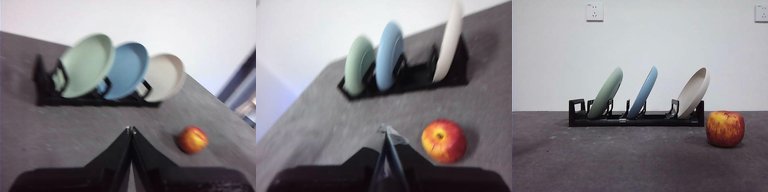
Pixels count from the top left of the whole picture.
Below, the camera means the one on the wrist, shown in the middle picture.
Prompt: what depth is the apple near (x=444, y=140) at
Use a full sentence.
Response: The photo places the apple near (x=444, y=140) at a depth of 11.6 inches.

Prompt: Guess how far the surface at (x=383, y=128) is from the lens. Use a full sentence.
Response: From the look of it, the surface at (x=383, y=128) is 4.9 inches from the camera.

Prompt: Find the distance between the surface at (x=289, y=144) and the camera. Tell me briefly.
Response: The camera depth at the surface at (x=289, y=144) is 26.0 inches.

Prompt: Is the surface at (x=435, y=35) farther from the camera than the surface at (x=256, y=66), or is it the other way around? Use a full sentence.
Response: Comparing the surface at (x=256, y=66) and the surface at (x=435, y=35), the more distant object is the surface at (x=256, y=66).

